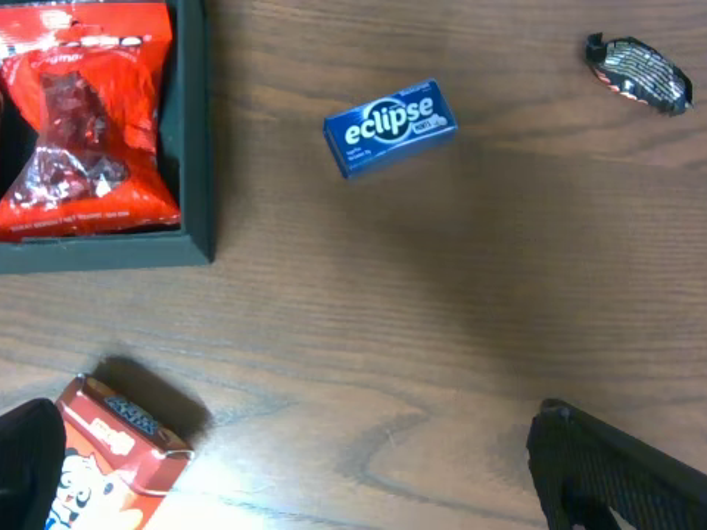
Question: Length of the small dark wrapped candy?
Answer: 75 mm

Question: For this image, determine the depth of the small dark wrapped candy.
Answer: 315 mm

